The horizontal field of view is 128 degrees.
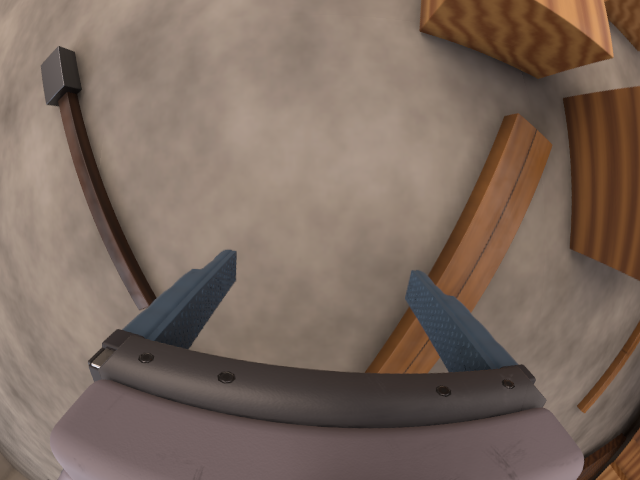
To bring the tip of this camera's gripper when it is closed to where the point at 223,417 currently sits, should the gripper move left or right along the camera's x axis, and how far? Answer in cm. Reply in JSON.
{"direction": "left", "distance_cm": 2.3}

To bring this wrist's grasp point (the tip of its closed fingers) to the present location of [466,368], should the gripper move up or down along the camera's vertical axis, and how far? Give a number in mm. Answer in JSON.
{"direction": "down", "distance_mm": 32}

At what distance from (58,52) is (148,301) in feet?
1.624

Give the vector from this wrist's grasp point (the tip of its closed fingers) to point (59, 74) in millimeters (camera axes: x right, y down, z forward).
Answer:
(-456, -315, 83)

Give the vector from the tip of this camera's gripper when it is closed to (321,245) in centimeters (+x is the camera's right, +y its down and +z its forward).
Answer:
(0.0, -1.8, 21.6)

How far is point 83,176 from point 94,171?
0.022 metres

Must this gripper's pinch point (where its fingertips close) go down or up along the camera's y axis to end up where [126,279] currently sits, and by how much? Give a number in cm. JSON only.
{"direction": "down", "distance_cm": 4.0}

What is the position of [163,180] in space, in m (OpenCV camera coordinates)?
(-0.244, -0.093, 0.394)

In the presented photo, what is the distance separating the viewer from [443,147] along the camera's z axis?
386 mm

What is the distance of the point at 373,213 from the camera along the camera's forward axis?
0.411 metres

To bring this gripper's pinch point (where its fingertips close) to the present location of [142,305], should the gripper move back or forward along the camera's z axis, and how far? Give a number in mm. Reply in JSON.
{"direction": "forward", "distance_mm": 209}

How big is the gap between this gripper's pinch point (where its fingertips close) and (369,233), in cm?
22.6

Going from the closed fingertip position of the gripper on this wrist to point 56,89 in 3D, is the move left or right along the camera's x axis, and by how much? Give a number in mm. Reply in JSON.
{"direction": "left", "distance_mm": 461}

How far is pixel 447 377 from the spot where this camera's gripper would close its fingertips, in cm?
14.0

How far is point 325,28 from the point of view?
0.340 m

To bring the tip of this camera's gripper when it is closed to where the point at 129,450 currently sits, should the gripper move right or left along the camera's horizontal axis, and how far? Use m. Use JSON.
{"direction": "left", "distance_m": 0.039}

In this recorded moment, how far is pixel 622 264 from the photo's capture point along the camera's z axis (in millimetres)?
285

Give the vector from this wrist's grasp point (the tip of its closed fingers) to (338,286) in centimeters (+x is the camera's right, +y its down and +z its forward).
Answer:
(2.6, 4.6, 23.3)

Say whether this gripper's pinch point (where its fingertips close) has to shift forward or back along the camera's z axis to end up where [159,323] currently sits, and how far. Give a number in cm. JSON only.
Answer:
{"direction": "back", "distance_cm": 10.9}
